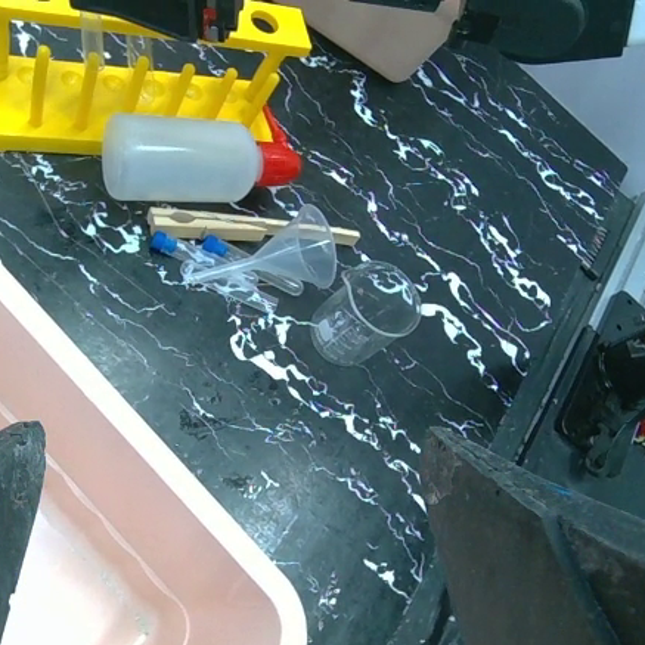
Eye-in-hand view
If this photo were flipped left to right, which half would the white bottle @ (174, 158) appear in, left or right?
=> Right.
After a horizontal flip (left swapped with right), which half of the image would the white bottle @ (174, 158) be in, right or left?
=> Right.
